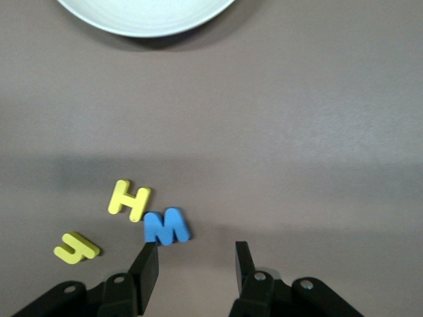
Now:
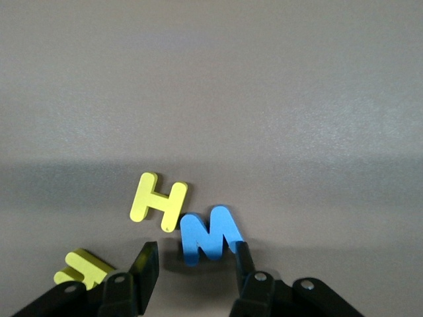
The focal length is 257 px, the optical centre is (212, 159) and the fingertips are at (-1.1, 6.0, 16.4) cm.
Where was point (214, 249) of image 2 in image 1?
[167, 237]
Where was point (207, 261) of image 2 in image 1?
[162, 246]
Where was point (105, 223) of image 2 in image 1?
[91, 213]
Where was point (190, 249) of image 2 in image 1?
[150, 237]
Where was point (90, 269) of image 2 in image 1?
[80, 246]
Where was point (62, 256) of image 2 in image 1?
[60, 236]
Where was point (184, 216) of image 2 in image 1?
[147, 213]
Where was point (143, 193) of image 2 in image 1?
[118, 194]
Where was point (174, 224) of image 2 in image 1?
[138, 217]
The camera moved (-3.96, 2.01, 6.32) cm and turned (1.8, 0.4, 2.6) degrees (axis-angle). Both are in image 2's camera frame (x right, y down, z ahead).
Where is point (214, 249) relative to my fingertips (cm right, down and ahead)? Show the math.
Match in image 1: (167, 237)
Lens distortion: small
With the camera's turn undone = (167, 237) rotated by (-1.8, -0.4, -2.6) degrees = (168, 248)
Disparity in x = 168 - 214 = -46 px
Pixels from centre = 168 - 212 = -44 px
Depth = (focal length * move right - pixels from centre * move ahead) / disparity = (257 * (-3.96) - (-44) * 6.32) / (-46) = (-1017.72 - (-278.08)) / (-46) = -739.64 / (-46) = 16.1 cm
Right of the camera = (x - centre x) * depth / focal length = (214 - 212) * 16.1 / 257 = 0.1 cm
Down from the camera = (y - centre y) * depth / focal length = (249 - 159) * 16.1 / 257 = 5.6 cm
Offset = (right, down, depth) - fingertips = (0.1, 5.6, 16.1) - (-1.1, 6.0, 16.4) = (1.2, -0.4, -0.3) cm
Between the fingers? yes
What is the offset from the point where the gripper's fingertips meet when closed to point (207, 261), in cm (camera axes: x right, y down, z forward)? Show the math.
Match in image 1: (162, 246)
Lens distortion: small
With the camera's turn undone = (162, 246) rotated by (-1.8, -0.4, -2.6) degrees = (164, 257)
Disparity in x = 164 - 207 = -43 px
Pixels from centre = 164 - 212 = -48 px
Depth = (focal length * move right - pixels from centre * move ahead) / disparity = (257 * (-3.96) - (-48) * 6.32) / (-43) = (-1017.72 - (-303.36)) / (-43) = -714.36 / (-43) = 16.6 cm
Right of the camera = (x - centre x) * depth / focal length = (207 - 212) * 16.6 / 257 = -0.3 cm
Down from the camera = (y - centre y) * depth / focal length = (261 - 159) * 16.6 / 257 = 6.6 cm
Offset = (right, down, depth) - fingertips = (-0.3, 6.6, 16.6) - (-1.1, 6.0, 16.4) = (0.8, 0.6, 0.2) cm
Between the fingers? yes
